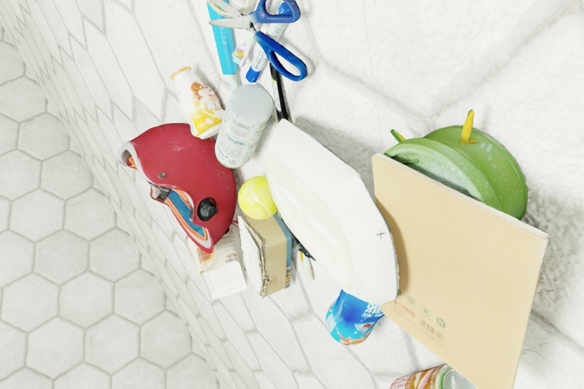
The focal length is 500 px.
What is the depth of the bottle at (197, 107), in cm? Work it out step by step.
Edge pixels: (181, 68), (215, 135)
True size ≈ 11.6 cm
Size in the image = √((215 - 181)² + (135 - 68)²) = 75 px
Distance = focal length × true size / size in the image = 500 × 11.6 / 75 = 77.3 cm
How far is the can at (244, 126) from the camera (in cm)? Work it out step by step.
Edge pixels: (259, 86), (223, 165)
True size ≈ 12.0 cm
Size in the image = √((259 - 223)² + (165 - 86)²) = 87 px
Distance = focal length × true size / size in the image = 500 × 12.0 / 87 = 69.0 cm
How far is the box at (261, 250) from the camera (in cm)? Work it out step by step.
Edge pixels: (254, 219), (264, 297)
True size ≈ 13.2 cm
Size in the image = √((264 - 254)² + (297 - 219)²) = 79 px
Distance = focal length × true size / size in the image = 500 × 13.2 / 79 = 83.5 cm
